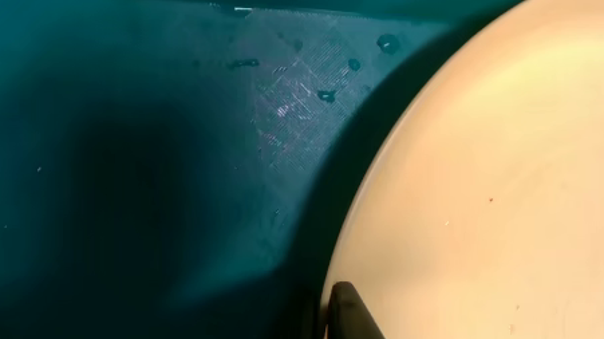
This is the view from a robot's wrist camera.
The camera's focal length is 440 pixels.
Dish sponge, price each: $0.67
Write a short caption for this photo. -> A pale, round-edged object sits beside a scuffed dark teal surface dotted with droplets.
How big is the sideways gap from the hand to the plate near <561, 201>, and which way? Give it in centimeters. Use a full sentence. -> For the fingers to line up with the plate near <561, 201>, the hand should shift 6.7 cm right.
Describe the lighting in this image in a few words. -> Uneven, with deep shadows and a warm glow at right
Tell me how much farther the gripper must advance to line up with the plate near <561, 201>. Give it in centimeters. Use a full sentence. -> In the gripper's forward direction, the gap from the tips to the plate near <561, 201> measures 3.0 cm.
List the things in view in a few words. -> Pale plate-like object, teal surface, droplets, dark gripper tip
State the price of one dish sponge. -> One dish sponge costs $0.67.
